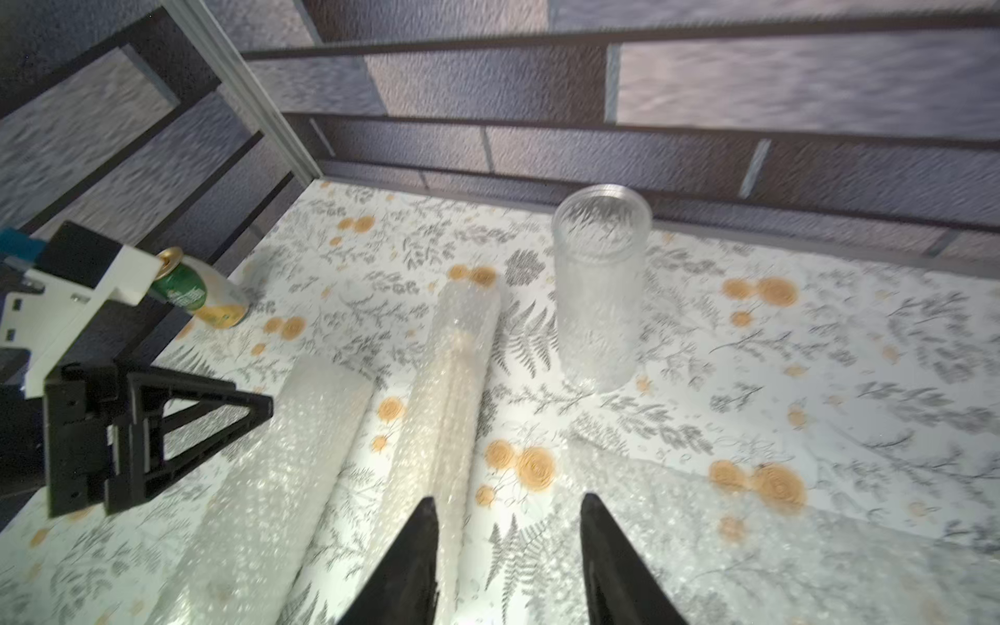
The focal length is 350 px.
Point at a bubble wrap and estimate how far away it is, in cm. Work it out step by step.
Location: (234, 576)
Edge pixels: (223, 482), (315, 528)
Size in the image = √((315 - 223)² + (528 - 482)²) = 103 px
True size ≈ 9.2 cm
Distance = focal length · true size / size in the image = 350 · 9.2 / 103 = 31.3 cm
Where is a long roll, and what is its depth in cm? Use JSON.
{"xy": [432, 459], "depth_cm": 31.2}
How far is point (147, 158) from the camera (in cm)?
53.0
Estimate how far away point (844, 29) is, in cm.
30.2
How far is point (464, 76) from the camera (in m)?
0.470
